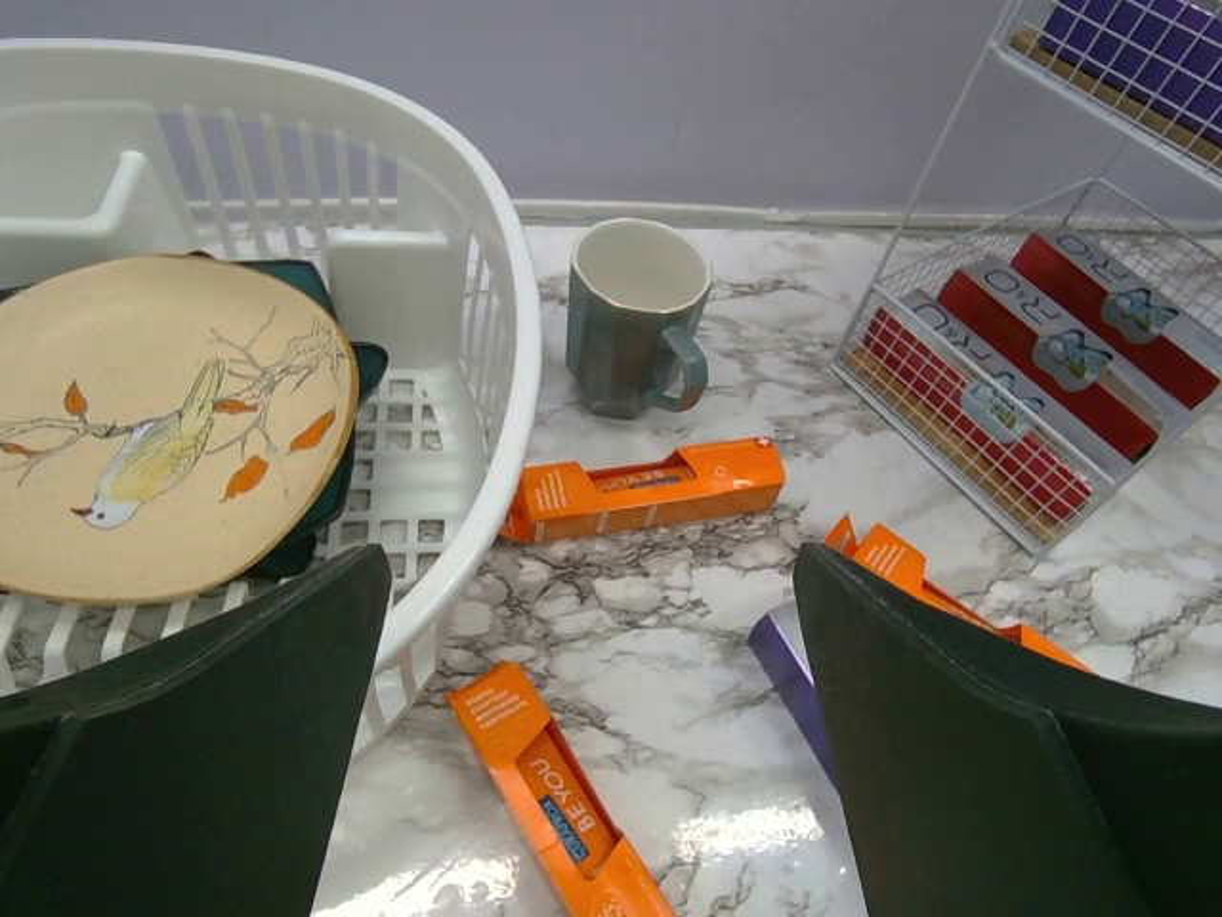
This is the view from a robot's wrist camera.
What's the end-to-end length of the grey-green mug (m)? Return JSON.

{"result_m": 0.124}

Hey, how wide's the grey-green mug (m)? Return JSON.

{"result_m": 0.078}

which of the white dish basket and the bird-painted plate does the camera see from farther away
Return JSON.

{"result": "white dish basket"}

